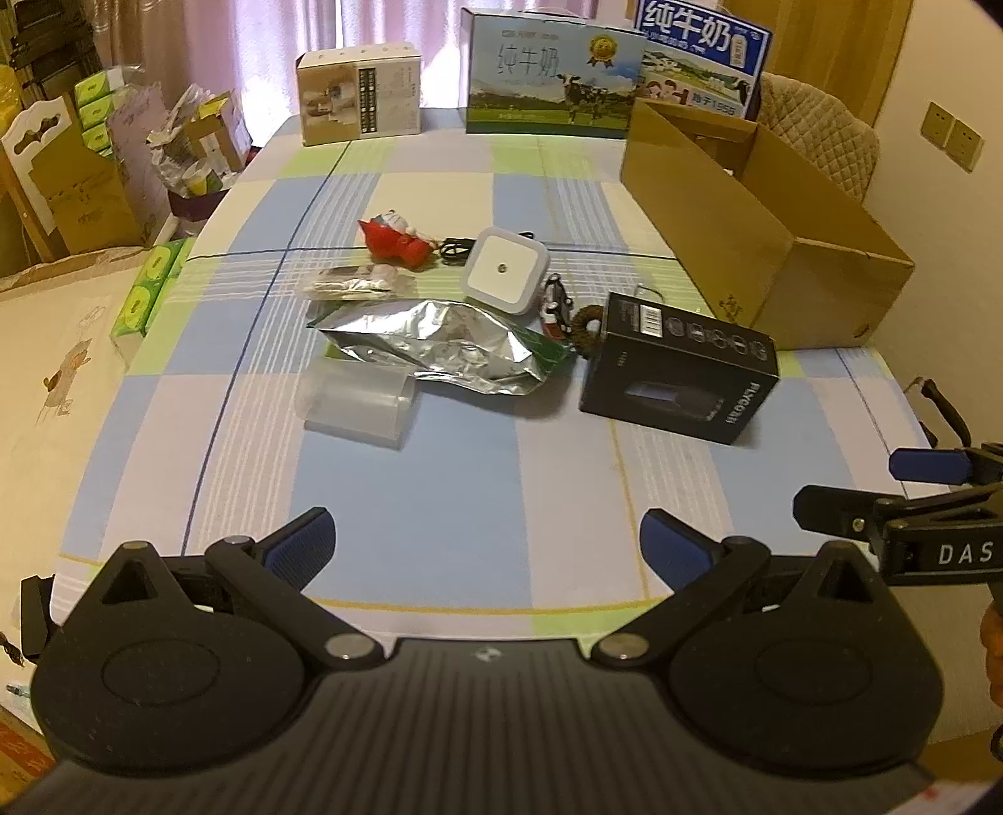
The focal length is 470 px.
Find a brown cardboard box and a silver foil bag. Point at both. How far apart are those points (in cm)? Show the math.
Brown cardboard box: at (782, 252), depth ≈ 30.4 cm
Silver foil bag: at (461, 343), depth ≈ 32.0 cm
Difference in the image plane ≈ 26.1 cm
Depth difference = 32.0 - 30.4 = 1.6 cm
Distance = √(difference in the image plane² + depth difference²) = √(26.1² + 1.6²) = 26.1 cm
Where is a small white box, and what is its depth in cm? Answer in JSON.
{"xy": [363, 91], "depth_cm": 54.4}
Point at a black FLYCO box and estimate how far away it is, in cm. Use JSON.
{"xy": [663, 366], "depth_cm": 28.2}
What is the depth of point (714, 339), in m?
0.278
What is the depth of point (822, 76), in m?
0.607
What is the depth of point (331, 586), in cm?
24.3
